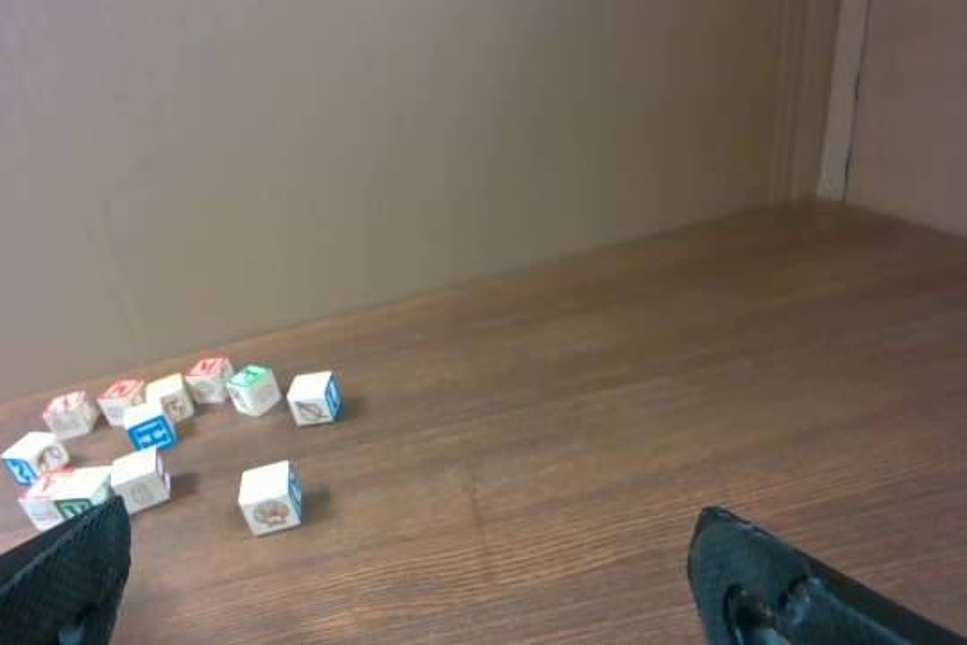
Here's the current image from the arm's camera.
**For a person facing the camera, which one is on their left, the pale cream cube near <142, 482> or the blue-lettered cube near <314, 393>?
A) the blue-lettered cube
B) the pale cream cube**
A

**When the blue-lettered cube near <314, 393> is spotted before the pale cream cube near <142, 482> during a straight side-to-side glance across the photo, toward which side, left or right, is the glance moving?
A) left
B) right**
A

